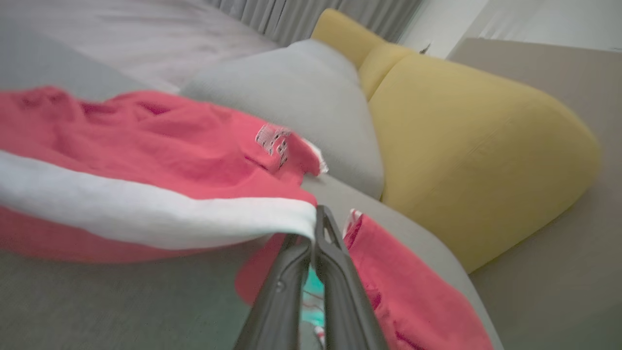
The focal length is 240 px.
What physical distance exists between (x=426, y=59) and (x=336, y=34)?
5.782 feet

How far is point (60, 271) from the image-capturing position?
0.137 metres

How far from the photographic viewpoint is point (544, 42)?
1.127 m

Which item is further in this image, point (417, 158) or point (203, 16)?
point (203, 16)

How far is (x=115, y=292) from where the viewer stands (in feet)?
0.471

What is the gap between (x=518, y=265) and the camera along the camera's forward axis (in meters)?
0.569

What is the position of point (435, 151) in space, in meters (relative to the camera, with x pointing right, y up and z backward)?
(0.291, 0.101, -0.561)

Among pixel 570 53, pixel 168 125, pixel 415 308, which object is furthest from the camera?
pixel 570 53

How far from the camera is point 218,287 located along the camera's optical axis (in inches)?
6.95

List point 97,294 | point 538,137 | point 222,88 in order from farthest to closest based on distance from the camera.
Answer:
1. point 222,88
2. point 538,137
3. point 97,294

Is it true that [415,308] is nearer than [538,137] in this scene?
Yes

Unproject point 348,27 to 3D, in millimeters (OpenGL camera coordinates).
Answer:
(365, 1665, -2364)

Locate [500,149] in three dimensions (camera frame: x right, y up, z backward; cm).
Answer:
(36.7, 8.7, -45.7)

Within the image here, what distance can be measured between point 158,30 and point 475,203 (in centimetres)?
200.4

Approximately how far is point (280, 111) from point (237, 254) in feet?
1.462

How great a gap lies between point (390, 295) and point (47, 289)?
0.247 m

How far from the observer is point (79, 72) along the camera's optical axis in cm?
28.6

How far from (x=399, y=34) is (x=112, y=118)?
3638 mm

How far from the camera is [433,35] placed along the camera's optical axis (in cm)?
186.2

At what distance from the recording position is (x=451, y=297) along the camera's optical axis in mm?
257

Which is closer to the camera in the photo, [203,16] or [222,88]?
[222,88]

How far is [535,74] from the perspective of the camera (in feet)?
2.570

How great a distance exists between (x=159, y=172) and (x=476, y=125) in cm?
56.6
